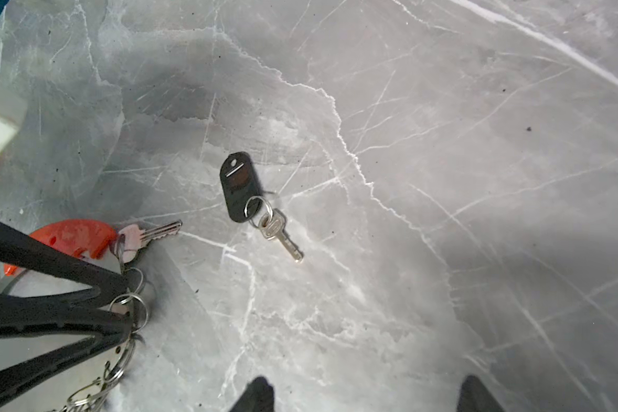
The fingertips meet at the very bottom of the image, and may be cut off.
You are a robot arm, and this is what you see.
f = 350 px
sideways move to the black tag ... Left by 7.4 cm.
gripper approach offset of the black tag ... 13.8 cm.
